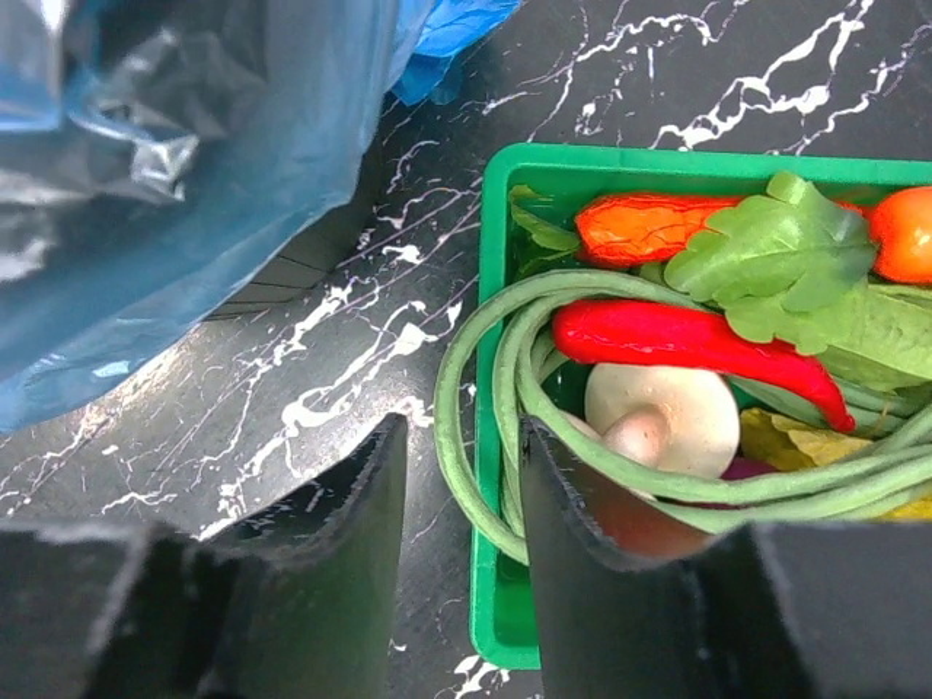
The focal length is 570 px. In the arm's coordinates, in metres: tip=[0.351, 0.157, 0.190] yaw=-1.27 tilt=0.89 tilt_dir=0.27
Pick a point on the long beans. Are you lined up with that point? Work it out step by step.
Long beans: at (555, 291)
Where the gripper would land, going straight down: (458, 405)
Error right in the image ~ 0.045 m
Error up in the image ~ 0.051 m
Image right, in the arm's axes = (cos(yaw), sin(yaw)) = (cos(-1.27), sin(-1.27)) = (0.296, -0.955)
Image up, in the arm's axes = (-sin(yaw), cos(yaw)) = (0.955, 0.296)
Move = error right * image right + error up * image up = 0.045 * (0.296, -0.955) + 0.051 * (0.955, 0.296) = (0.062, -0.028) m
Goal = tip + move = (0.351, 0.157) + (0.062, -0.028) = (0.413, 0.129) m
Distance to move = sqrt(0.062**2 + (-0.028)**2) = 0.068 m
Lined up (within 0.02 m)? 0.068 >= 0.02, so no
